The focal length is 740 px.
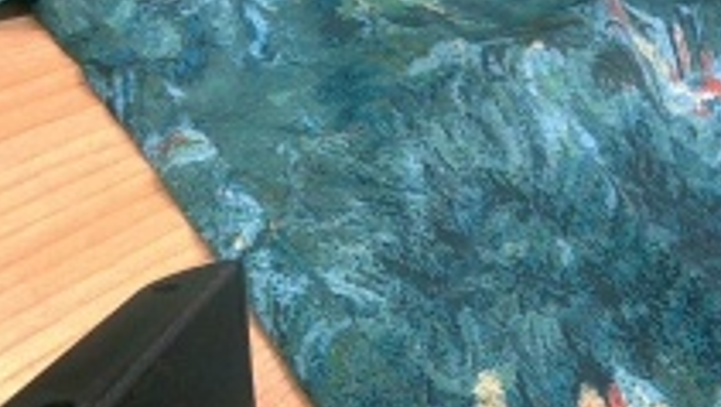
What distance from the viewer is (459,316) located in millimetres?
141

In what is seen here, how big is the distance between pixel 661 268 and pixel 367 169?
68 mm

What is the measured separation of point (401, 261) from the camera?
0.149 metres

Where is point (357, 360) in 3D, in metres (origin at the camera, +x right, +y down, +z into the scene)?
(0.000, 0.028, 0.132)

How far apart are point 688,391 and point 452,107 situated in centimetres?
8.9

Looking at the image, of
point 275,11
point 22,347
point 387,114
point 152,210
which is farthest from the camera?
point 275,11

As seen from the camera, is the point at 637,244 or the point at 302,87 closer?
the point at 637,244

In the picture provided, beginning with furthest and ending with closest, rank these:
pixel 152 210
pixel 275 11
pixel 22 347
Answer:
pixel 275 11, pixel 152 210, pixel 22 347

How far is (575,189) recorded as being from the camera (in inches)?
6.65

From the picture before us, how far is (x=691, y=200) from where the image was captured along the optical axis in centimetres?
17.0

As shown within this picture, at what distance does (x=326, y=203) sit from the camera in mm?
159

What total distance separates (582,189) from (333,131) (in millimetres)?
60

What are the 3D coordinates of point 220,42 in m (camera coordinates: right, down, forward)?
(-0.034, -0.040, 0.195)

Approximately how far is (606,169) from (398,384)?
0.081 m

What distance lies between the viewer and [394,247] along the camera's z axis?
0.152 meters

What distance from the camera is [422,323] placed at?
0.139 metres

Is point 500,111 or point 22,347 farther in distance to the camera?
point 500,111

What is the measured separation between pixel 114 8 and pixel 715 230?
0.520ft

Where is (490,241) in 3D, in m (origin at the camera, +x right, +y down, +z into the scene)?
(0.028, 0.008, 0.156)

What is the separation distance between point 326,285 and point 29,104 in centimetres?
7.9

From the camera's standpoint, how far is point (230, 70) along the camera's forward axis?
18.8cm

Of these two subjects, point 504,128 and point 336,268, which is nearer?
point 336,268

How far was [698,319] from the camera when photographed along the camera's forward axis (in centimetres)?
14.5
